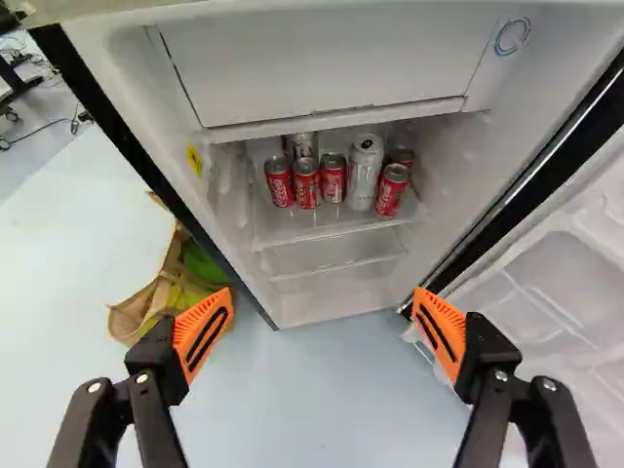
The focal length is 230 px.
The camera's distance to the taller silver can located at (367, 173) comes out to 440 mm.
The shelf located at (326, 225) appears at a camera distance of 492 mm.
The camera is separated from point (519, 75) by 274 mm.
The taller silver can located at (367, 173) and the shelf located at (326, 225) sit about 133 mm from each other.
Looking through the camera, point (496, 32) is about 242 mm away.
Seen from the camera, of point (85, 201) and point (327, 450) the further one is point (85, 201).
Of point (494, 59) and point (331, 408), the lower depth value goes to point (494, 59).
